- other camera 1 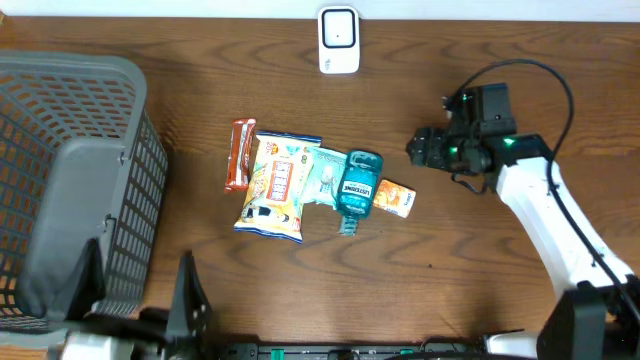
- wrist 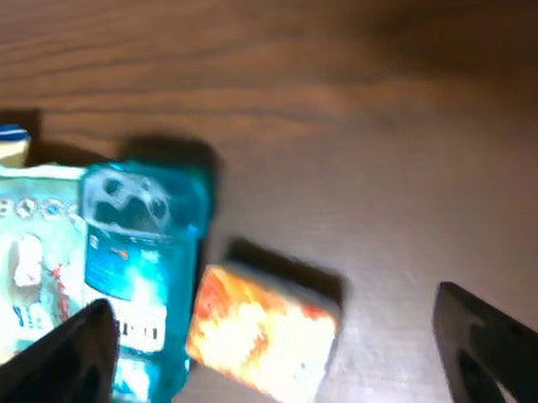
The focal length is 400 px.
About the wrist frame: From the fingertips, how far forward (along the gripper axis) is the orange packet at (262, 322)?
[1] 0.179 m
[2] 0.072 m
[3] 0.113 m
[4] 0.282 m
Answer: [2]
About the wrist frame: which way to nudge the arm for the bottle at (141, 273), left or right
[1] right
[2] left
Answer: [2]
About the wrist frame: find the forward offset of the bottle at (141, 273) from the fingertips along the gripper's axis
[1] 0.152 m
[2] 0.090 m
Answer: [2]
